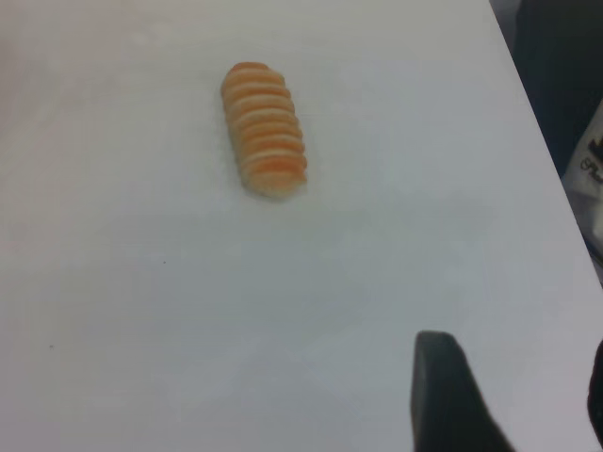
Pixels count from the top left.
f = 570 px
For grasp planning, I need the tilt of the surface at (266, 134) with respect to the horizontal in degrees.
4

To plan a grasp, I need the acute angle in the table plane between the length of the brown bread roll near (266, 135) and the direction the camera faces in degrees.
18

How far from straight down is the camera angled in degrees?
31

